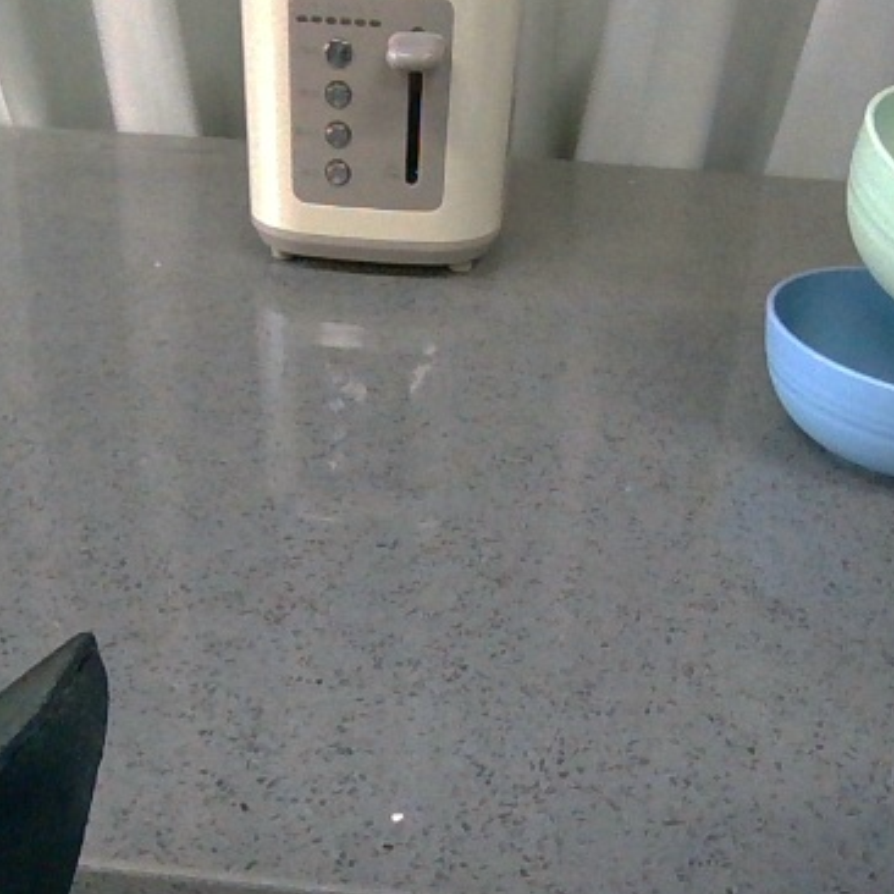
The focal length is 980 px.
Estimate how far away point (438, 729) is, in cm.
28.2
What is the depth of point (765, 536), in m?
0.368
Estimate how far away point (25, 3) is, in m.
0.789
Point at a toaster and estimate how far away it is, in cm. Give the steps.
Location: (374, 86)
Edges: (246, 72), (511, 90)
Apparent size = √((511 - 246)² + (90 - 72)²) = 266 px
Physical size ≈ 14.1 cm
Distance from the camera = focal length × physical size / apparent size = 980 × 14.1 / 266 = 51.9 cm
